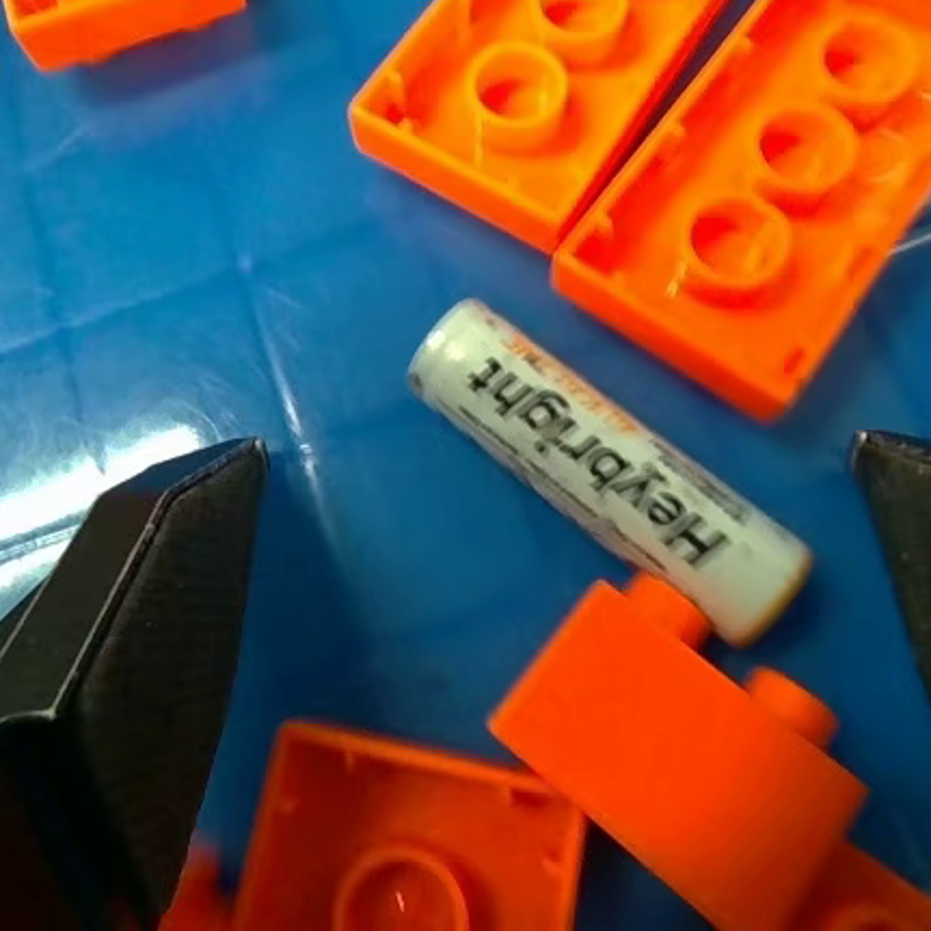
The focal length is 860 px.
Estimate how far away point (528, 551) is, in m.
0.10
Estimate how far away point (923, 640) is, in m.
0.09
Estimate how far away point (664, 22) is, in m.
0.11
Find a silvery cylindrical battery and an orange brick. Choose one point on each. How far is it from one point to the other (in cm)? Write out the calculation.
Silvery cylindrical battery: at (618, 478), depth ≈ 9.3 cm
Orange brick: at (748, 227), depth ≈ 10.2 cm
Offset in the image plane ≈ 3.4 cm
Depth offset = 10.2 − 9.3 = 0.9 cm
Distance = √(offset in the image plane² + depth offset²) = √(3.4² + 0.9²) = 3.5 cm
